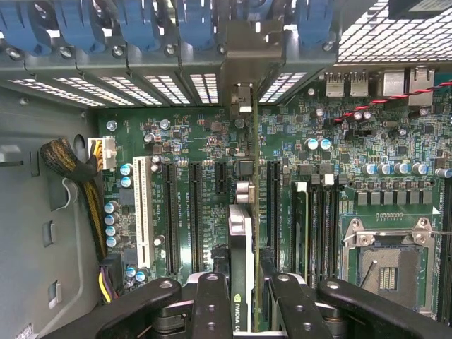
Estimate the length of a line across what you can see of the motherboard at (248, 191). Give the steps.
Actual size ≈ 27.8 cm
Edge pixels: (103, 183), (446, 204)
Size in the image = √((446 - 103)² + (204 - 183)²) = 344 px
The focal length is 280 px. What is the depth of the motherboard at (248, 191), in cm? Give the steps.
Depth = focal length × actual size / size in the image = 280 × 27.8 / 344 = 22.6 cm
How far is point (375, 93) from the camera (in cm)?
20.0
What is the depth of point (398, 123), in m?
0.22
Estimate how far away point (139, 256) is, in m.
0.21
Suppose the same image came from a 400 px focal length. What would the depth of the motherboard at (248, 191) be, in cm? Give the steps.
Depth = focal length × actual size / size in the image = 400 × 27.8 / 344 = 32.3 cm
